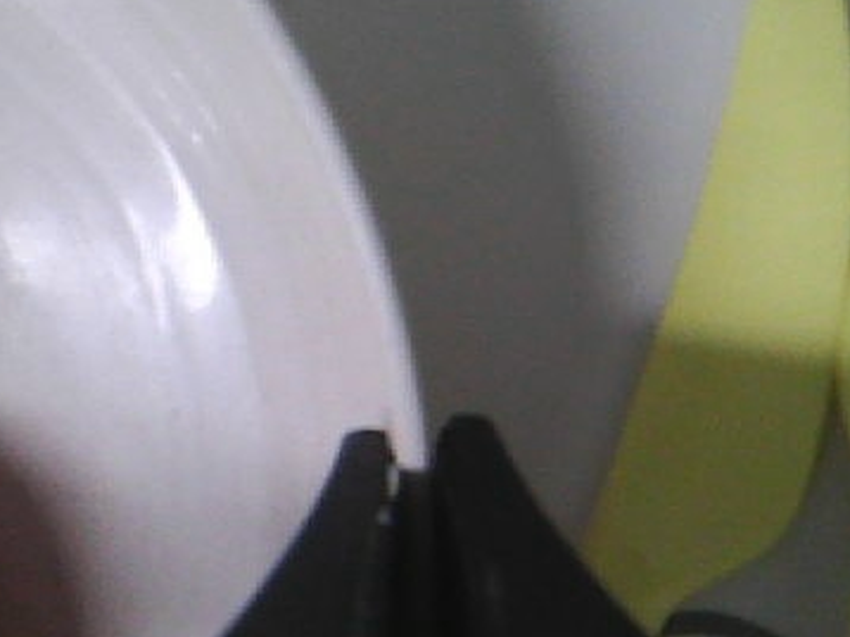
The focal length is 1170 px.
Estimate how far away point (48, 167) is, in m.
0.144
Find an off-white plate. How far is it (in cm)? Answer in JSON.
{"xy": [15, 234], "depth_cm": 14.6}
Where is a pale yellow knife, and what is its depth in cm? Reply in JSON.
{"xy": [711, 471], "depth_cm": 14.4}
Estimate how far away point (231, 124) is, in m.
0.128
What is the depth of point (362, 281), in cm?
11.6
